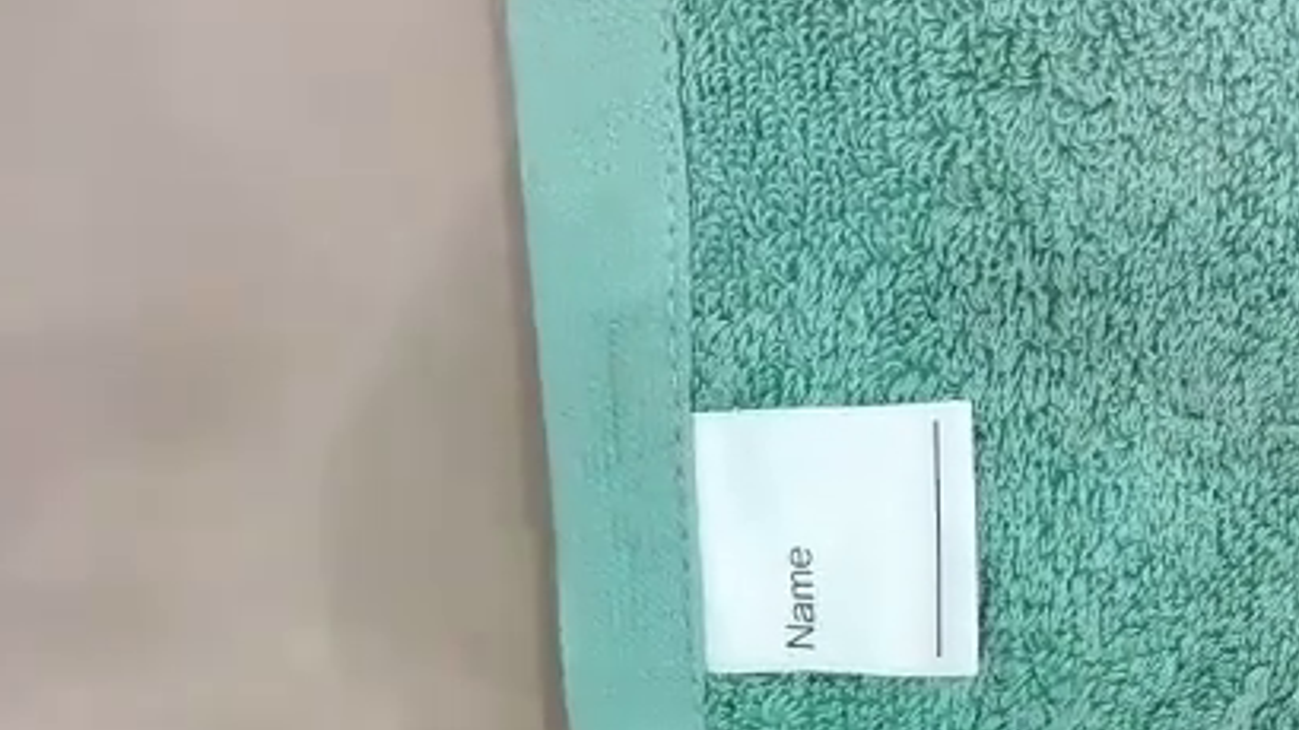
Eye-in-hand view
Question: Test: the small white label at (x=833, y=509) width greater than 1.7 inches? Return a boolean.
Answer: false

